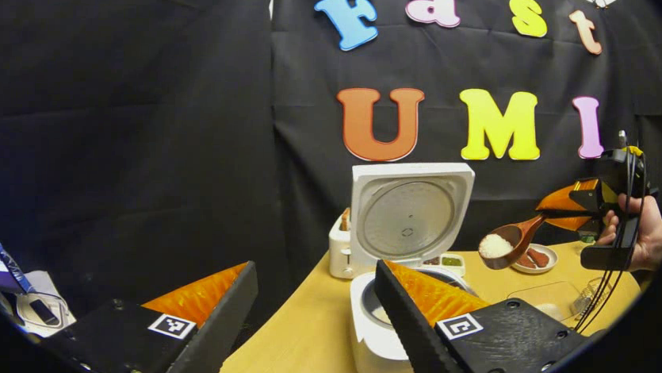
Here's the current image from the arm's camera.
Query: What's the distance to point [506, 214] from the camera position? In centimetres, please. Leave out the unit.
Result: 79.3
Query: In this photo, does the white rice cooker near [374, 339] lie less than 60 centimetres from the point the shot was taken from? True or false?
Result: True.
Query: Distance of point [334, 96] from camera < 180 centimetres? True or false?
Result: True.
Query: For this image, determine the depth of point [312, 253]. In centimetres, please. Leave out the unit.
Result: 104.2
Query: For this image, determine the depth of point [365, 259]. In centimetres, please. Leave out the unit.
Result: 48.2
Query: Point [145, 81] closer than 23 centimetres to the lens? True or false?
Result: False.
